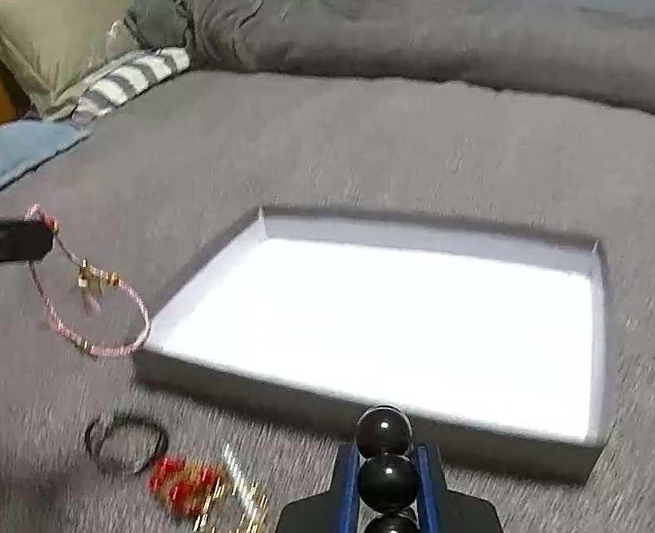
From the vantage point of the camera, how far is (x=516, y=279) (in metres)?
0.347

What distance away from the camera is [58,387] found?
31.7 centimetres

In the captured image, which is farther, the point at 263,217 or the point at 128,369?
the point at 263,217

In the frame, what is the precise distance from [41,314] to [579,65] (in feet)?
2.718

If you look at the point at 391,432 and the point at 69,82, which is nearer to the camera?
the point at 391,432

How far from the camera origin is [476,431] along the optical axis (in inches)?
8.19

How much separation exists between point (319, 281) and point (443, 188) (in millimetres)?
188

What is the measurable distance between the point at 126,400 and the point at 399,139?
45.7 cm

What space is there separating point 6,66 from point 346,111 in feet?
3.132

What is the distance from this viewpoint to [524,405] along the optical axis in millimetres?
250

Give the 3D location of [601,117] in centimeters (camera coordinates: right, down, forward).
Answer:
(40.4, -24.2, 64.3)

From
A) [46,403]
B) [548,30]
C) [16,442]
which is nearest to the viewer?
[16,442]

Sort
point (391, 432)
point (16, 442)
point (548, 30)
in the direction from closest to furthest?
point (391, 432) < point (16, 442) < point (548, 30)

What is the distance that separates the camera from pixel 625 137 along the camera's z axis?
0.576 meters

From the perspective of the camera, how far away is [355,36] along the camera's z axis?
0.876m

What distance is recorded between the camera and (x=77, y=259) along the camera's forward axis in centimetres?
48.0

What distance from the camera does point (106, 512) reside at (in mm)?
226

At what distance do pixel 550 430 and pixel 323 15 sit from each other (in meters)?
0.990

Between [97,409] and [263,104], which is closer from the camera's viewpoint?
[97,409]

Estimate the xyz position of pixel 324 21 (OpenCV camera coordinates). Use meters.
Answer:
(-0.018, -0.518, 0.949)

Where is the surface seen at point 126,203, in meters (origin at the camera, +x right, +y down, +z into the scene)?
(-0.248, -0.083, 0.573)

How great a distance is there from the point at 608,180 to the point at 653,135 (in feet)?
0.696

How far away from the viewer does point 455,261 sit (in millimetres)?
376
